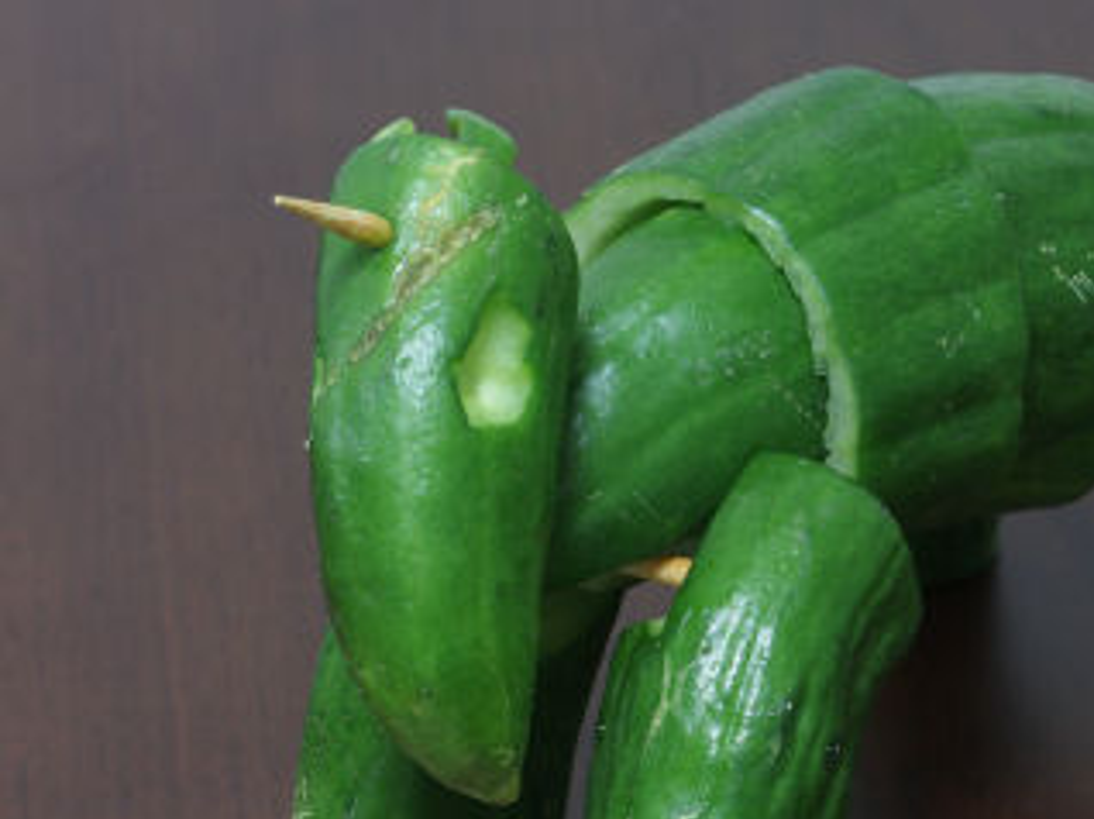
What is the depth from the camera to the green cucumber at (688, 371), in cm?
60.4
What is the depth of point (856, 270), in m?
0.602
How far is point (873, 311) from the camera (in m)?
0.602
